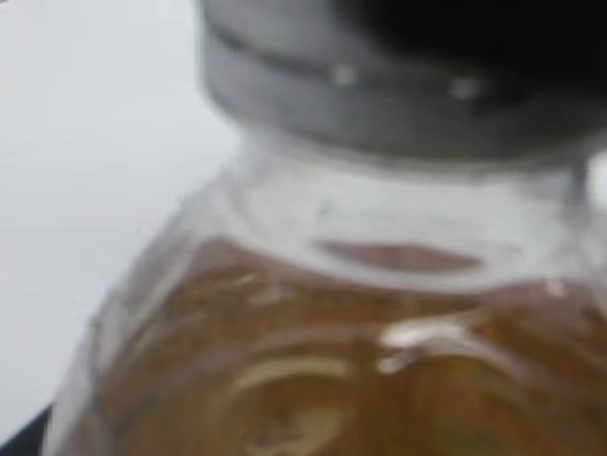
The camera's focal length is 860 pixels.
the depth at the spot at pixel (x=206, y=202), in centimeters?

About 41.7 cm.

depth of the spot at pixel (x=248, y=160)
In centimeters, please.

About 44.7 cm.

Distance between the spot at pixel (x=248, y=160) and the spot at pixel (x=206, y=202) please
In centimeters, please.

About 4.2 cm.

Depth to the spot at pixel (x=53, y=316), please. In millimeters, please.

About 347 mm.

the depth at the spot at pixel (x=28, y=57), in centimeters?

About 57.1 cm.

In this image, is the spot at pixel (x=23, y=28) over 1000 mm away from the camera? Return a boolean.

False

